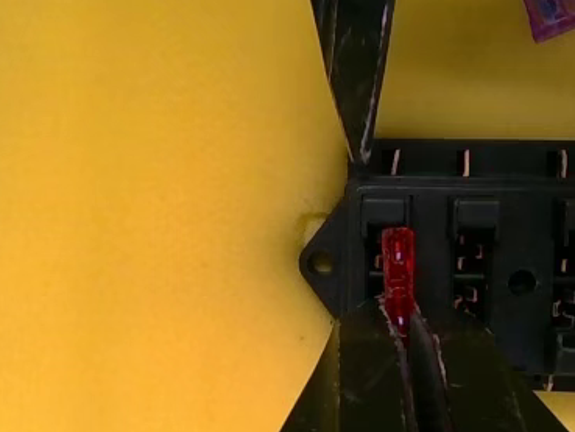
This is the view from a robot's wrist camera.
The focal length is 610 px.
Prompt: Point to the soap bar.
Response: soap bar not visible

